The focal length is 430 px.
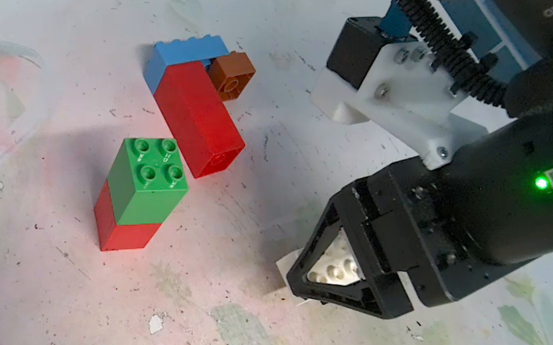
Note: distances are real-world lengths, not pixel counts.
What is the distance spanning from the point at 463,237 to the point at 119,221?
16.9cm

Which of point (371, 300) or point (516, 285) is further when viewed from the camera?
point (516, 285)

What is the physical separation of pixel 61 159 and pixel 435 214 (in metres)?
0.23

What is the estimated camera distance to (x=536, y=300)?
0.50 m

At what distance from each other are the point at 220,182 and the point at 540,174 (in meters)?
0.20

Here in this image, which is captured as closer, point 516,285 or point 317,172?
point 317,172

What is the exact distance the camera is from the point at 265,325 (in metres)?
0.31

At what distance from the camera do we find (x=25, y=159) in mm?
265

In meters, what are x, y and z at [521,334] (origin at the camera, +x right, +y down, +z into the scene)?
(0.212, 0.144, 0.466)

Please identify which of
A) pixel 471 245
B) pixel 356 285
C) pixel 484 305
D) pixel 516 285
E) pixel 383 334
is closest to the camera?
pixel 471 245

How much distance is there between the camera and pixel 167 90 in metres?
0.34

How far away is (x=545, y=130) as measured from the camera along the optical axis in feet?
0.66

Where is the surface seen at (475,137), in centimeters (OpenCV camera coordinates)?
(8.3, -1.1, 24.1)

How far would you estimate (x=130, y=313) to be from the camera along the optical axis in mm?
256

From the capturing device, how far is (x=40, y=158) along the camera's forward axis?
0.891 ft

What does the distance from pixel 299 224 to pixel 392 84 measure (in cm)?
15.6

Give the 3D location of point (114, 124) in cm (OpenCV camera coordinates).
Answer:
(-12.3, -3.6, 32.1)

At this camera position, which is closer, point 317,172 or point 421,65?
point 421,65

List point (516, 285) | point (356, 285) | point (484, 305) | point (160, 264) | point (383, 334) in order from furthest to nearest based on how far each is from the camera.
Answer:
point (516, 285), point (484, 305), point (383, 334), point (160, 264), point (356, 285)

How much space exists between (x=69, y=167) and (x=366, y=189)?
190mm

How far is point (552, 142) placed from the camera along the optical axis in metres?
0.20

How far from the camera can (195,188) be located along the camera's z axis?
33.4 cm
